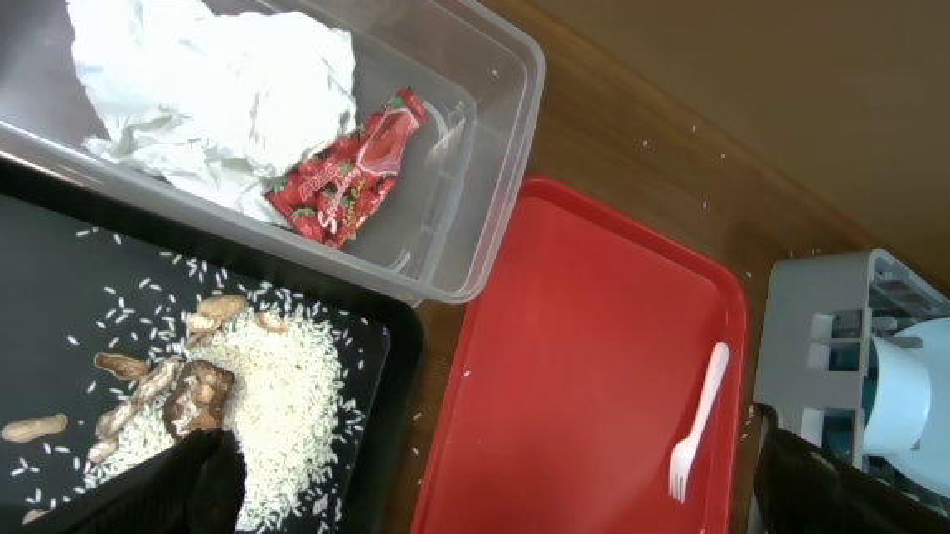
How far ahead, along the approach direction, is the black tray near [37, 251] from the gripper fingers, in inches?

7.6in

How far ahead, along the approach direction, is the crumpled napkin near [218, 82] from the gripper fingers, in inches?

10.5in

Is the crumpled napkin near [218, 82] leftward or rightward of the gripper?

Left

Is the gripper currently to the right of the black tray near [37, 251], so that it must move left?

Yes

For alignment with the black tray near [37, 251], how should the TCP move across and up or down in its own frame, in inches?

Left 9.9in, down 1.9in

